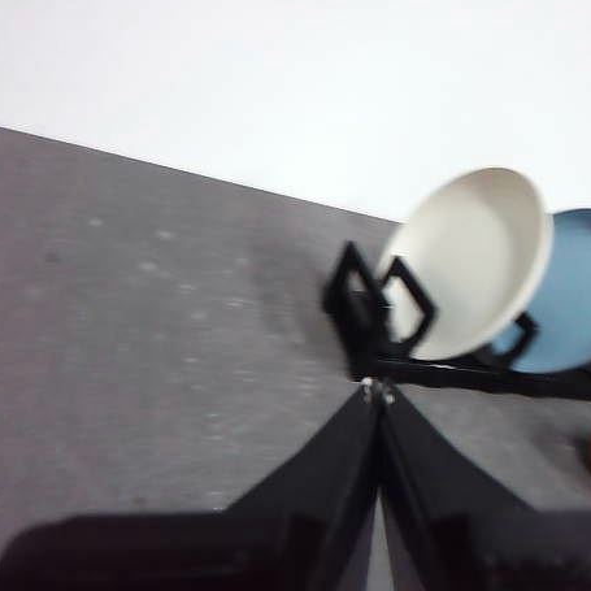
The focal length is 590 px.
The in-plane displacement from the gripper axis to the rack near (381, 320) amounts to 0.2 cm to the right and 13.1 cm down.
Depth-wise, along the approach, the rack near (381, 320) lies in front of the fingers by 34.0 cm.
